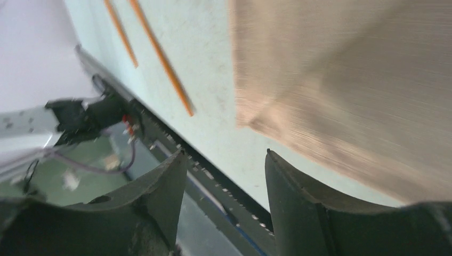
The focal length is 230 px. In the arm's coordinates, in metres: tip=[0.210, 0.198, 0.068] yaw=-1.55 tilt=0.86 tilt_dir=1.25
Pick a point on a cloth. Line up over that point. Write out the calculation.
Cloth: pixel (342, 66)
Where the gripper would land: (274, 123)
Error right in the image ≈ 0.037 m
Error up in the image ≈ 0.055 m
Image right, in the arm's axes = (cos(yaw), sin(yaw)) = (cos(-1.55), sin(-1.55)) = (0.021, -1.000)
Image up, in the arm's axes = (-sin(yaw), cos(yaw)) = (1.000, 0.021)
Move = error right * image right + error up * image up = 0.037 * (0.021, -1.000) + 0.055 * (1.000, 0.021) = (0.056, -0.036) m
Target = tip + move = (0.210, 0.198) + (0.056, -0.036) = (0.266, 0.162) m
Length of the move = sqrt(0.056^2 + (-0.036)^2) = 0.067 m
Already lined up (within 0.02 m)? 0.067 >= 0.02, so no
